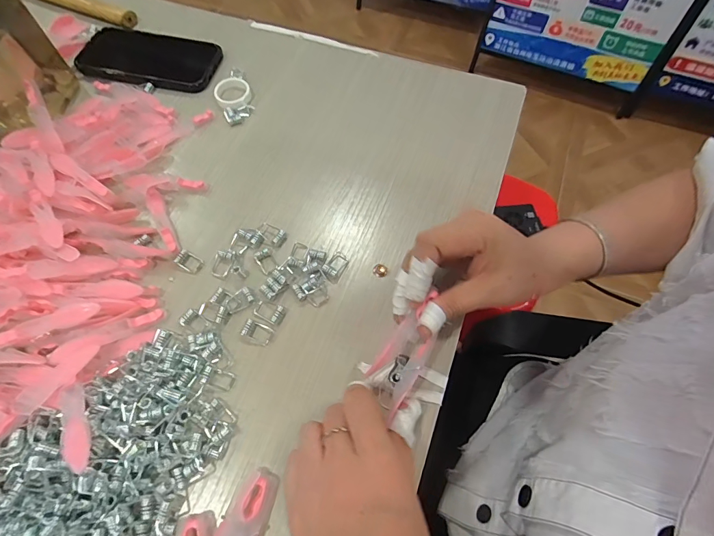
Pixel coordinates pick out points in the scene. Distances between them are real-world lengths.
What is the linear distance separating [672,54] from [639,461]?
1.73 meters

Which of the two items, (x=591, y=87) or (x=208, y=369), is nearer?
(x=208, y=369)

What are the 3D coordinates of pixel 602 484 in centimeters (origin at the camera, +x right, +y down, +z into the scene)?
(14.3, 12.6, 22.4)

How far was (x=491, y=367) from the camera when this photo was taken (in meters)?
0.45

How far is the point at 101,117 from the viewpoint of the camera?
14.42 inches

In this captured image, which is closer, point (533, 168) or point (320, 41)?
point (320, 41)

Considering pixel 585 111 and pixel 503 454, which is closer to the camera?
pixel 503 454

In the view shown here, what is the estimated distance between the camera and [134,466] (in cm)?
24.2

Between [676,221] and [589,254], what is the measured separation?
0.343ft

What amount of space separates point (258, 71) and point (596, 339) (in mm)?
435

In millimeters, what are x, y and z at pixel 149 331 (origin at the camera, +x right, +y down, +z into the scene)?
(-159, 49, 294)

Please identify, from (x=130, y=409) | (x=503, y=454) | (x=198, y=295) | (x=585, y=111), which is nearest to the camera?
(x=130, y=409)

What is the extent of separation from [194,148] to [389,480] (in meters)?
0.34

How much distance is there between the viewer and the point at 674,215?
0.33 m

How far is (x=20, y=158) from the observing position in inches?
13.73

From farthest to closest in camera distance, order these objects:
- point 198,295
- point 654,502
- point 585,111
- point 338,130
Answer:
point 585,111 → point 338,130 → point 198,295 → point 654,502

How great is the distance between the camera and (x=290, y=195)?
1.188ft

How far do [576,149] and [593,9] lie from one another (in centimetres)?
47.2

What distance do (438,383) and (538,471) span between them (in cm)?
8.7

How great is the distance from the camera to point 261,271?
31.9 centimetres

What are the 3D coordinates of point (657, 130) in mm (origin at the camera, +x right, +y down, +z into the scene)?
(1149, -524, 1467)

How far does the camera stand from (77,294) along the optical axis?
290 mm

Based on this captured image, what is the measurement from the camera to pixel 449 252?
241 mm
